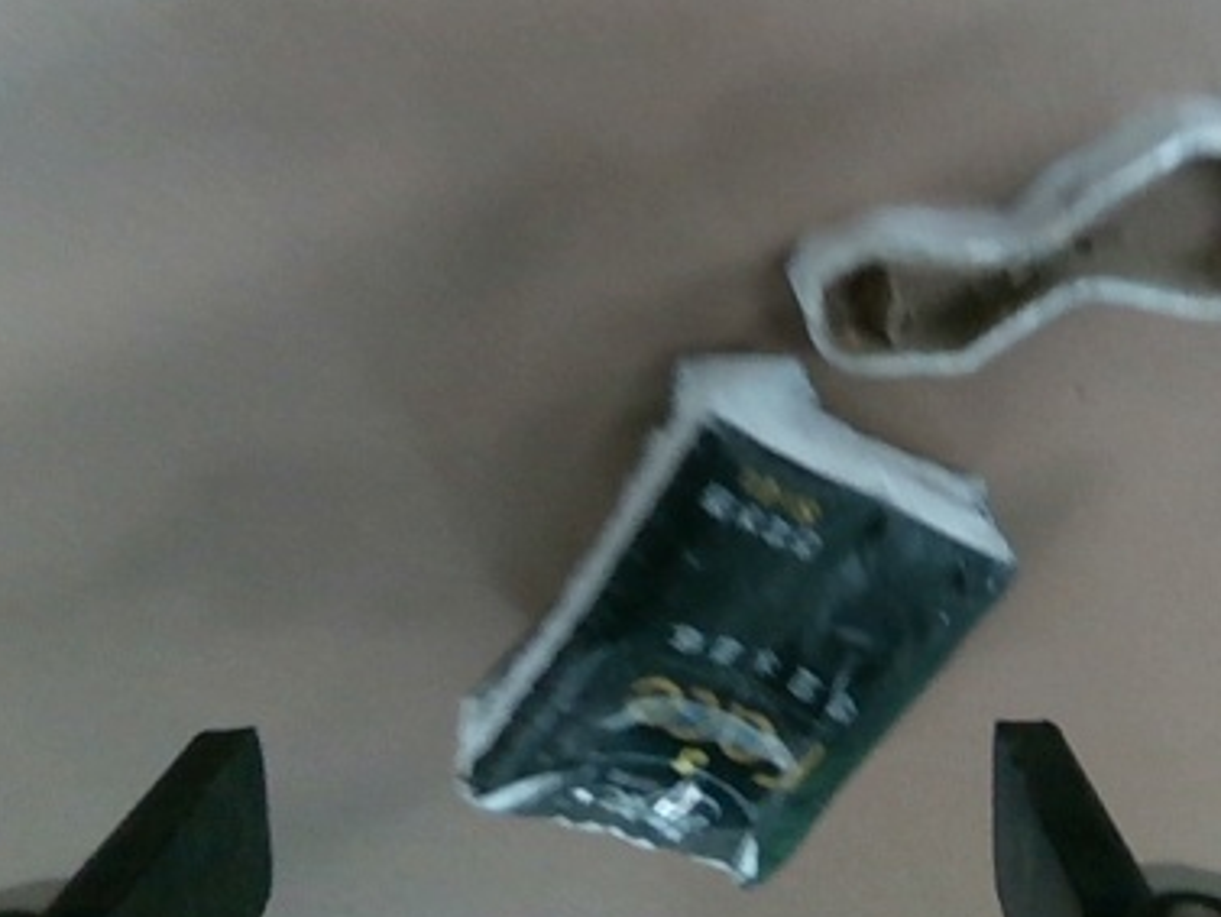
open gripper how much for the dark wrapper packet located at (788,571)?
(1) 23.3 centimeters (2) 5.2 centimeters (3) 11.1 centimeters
(2)

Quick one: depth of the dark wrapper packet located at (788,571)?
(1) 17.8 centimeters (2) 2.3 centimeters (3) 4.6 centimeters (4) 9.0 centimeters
(1)

